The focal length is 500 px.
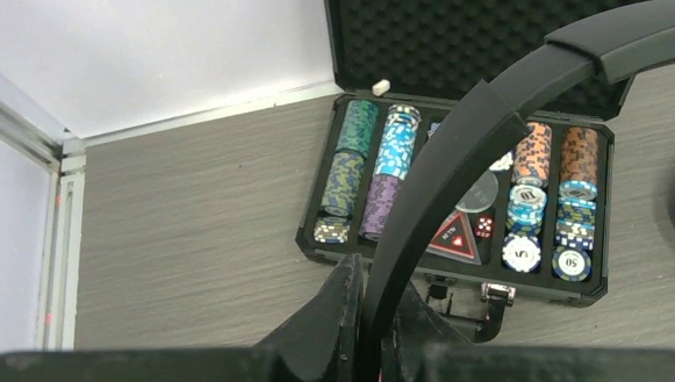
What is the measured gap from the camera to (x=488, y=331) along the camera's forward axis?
0.515 m

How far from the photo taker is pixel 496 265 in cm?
51.5

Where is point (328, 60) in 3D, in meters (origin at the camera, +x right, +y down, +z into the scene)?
(-0.011, -0.174, 0.682)

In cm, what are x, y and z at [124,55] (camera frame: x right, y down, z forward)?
(-25.5, -16.4, 63.3)

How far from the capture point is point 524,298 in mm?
543

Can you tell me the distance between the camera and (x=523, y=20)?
1.677ft

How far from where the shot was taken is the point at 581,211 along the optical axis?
511 mm

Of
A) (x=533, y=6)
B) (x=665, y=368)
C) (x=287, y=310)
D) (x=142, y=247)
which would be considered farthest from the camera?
(x=142, y=247)

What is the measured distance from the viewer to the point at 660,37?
0.070 meters

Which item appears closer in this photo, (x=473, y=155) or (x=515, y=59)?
(x=473, y=155)

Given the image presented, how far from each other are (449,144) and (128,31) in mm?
601

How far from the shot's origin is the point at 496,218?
534 millimetres

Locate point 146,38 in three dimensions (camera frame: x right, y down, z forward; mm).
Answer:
(-222, -178, 612)

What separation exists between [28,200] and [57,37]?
252 millimetres

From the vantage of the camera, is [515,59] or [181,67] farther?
[181,67]

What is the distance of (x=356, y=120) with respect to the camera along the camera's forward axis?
0.603 m

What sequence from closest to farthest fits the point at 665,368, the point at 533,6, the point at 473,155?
1. the point at 665,368
2. the point at 473,155
3. the point at 533,6

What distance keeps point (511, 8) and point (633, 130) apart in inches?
9.54

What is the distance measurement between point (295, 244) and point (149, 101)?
0.292 metres

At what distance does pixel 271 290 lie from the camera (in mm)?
600

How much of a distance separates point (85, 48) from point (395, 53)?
0.362 m

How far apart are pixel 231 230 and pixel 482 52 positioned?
0.369m
